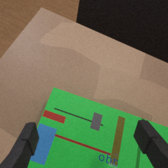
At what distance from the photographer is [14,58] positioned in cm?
20.1

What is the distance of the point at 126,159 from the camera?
0.15 meters

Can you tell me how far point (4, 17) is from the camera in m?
1.34

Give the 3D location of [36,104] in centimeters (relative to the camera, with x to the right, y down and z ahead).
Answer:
(-7.7, 3.2, 18.0)

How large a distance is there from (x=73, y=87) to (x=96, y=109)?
5.9cm

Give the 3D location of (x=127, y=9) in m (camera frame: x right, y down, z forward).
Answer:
(0.170, -0.295, 0.499)

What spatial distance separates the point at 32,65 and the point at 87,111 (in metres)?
0.13

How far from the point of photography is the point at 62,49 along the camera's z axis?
0.23 meters

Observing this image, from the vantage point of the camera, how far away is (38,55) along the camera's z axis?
21.2 centimetres

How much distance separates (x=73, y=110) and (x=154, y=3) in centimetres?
50.7

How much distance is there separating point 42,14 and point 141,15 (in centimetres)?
42.0

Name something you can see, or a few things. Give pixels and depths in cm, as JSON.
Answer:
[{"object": "box", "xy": [97, 152], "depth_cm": 14.5}]

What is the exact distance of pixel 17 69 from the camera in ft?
0.64

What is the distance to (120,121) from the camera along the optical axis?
16.5cm

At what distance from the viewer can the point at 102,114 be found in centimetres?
16.4
